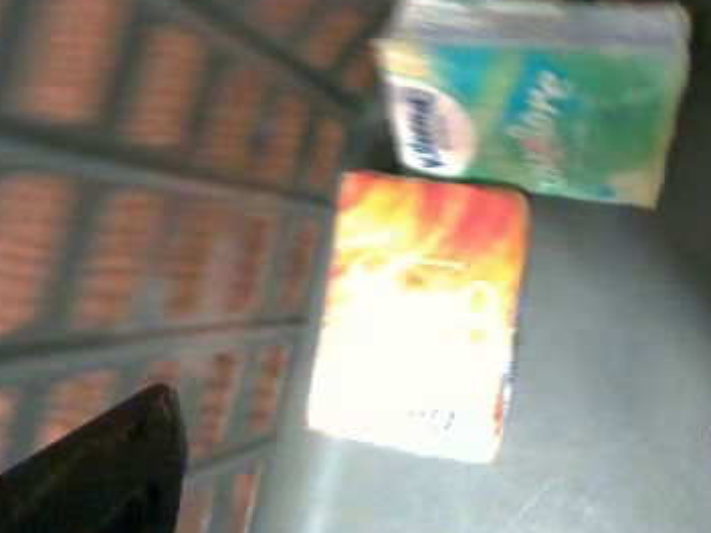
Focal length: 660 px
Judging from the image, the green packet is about 0.073 m long.
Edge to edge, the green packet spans 0.050 m.
